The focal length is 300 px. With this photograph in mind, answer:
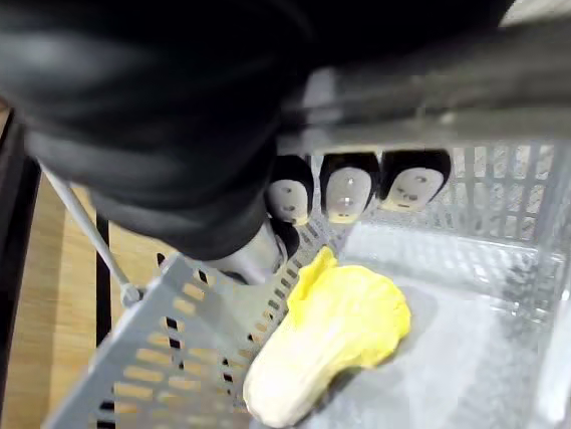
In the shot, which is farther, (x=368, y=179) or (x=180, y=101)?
(x=368, y=179)

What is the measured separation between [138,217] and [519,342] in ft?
0.949

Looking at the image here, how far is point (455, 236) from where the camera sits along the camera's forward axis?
0.301m

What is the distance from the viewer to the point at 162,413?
0.687ft

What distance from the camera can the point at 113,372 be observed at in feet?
0.598

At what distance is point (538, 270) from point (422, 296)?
3.71 inches

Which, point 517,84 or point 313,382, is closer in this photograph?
point 517,84

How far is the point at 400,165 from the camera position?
3.59 inches

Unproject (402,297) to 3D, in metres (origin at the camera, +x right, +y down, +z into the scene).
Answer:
(0.106, 0.075, 0.267)

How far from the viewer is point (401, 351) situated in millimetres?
263

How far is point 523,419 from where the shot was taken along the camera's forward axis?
0.198 m

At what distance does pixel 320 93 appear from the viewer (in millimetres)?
62

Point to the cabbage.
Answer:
[322,346]

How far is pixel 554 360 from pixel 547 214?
0.106 m

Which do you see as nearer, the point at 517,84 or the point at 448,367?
the point at 517,84

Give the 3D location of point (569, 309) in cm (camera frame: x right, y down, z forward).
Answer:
(20.1, 6.7, 20.6)

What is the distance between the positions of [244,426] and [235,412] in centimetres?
2.3

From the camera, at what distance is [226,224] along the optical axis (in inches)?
2.90
